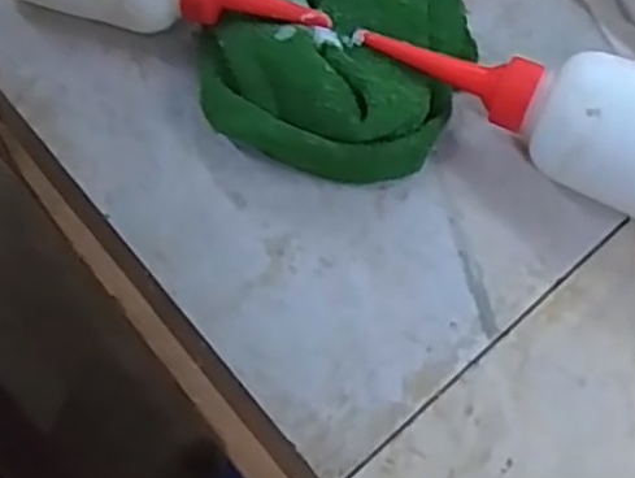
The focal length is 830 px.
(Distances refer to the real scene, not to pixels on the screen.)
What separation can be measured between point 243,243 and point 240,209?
16 mm

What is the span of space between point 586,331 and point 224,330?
143 millimetres

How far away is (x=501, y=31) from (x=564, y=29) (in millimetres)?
31

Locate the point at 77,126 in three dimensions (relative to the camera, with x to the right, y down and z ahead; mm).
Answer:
(-105, -49, 360)

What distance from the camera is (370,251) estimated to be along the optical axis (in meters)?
0.341

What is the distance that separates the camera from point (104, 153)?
356mm

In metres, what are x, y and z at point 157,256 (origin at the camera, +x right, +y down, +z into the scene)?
(-0.066, 0.007, 0.342)

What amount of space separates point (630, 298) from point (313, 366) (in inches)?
5.18

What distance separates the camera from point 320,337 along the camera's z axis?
1.069 ft

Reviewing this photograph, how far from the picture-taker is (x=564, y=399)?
0.321 meters

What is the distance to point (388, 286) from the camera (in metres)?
0.336

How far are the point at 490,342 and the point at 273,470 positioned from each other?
0.317 ft

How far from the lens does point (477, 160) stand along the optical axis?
361mm

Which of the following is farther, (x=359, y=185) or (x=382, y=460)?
(x=359, y=185)

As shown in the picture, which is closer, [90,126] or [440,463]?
[440,463]

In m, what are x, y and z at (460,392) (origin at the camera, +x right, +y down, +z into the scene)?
(0.055, 0.059, 0.322)

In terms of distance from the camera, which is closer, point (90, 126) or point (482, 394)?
point (482, 394)

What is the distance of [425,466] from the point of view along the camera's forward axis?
31.0 centimetres

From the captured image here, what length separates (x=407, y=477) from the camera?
1.013 feet

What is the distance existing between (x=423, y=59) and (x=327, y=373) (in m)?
0.136

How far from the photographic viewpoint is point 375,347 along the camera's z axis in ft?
1.072
